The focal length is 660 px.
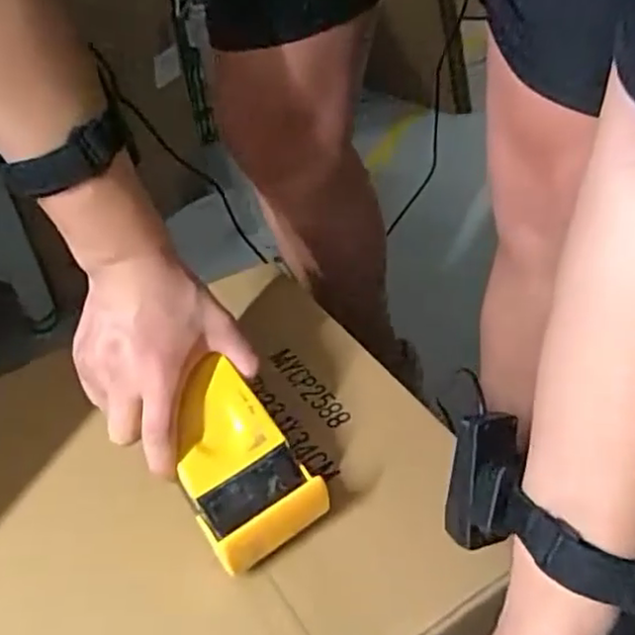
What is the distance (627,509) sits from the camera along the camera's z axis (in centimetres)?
29.0

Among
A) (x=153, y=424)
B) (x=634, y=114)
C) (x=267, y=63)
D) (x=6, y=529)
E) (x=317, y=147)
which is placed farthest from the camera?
(x=317, y=147)

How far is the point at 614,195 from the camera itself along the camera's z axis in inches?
11.11

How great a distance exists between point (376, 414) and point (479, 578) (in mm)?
143

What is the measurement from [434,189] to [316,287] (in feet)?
0.896

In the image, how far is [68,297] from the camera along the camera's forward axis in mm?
1104

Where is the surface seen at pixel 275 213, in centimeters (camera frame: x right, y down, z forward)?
(-4.1, -10.1, 63.5)

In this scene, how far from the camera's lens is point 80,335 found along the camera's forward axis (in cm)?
42.0

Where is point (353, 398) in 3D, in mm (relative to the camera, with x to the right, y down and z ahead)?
(28, 63, 516)

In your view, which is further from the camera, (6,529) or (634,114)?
(6,529)

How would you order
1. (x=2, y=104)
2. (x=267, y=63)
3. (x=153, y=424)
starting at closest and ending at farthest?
(x=2, y=104) → (x=153, y=424) → (x=267, y=63)

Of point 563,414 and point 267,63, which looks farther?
point 267,63

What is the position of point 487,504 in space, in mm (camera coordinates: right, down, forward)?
(86, 95, 333)

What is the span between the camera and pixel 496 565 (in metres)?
0.405

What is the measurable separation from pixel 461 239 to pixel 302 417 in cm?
45.1

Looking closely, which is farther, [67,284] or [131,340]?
[67,284]

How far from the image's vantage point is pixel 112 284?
16.39 inches

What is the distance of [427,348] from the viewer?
892 mm

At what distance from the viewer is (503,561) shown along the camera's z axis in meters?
0.406

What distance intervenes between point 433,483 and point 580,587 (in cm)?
17.1

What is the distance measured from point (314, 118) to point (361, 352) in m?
0.199

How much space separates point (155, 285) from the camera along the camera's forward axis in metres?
0.415

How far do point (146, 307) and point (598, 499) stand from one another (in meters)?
0.274
